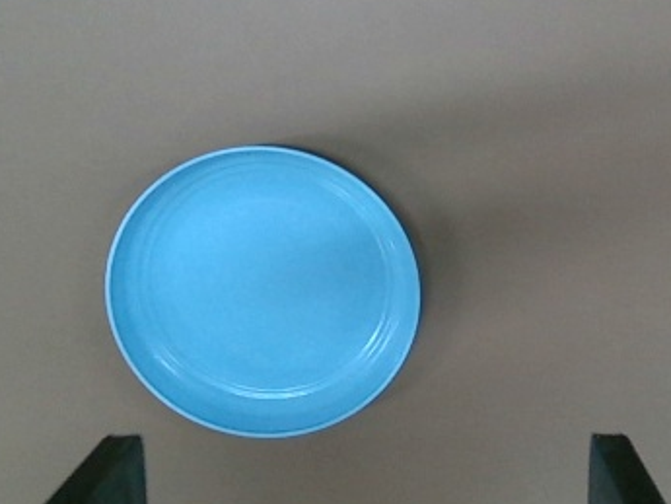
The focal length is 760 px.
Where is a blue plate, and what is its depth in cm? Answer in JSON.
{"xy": [265, 275], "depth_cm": 49.5}
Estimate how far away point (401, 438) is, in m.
0.531
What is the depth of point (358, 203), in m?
0.480
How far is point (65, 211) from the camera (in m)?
0.483
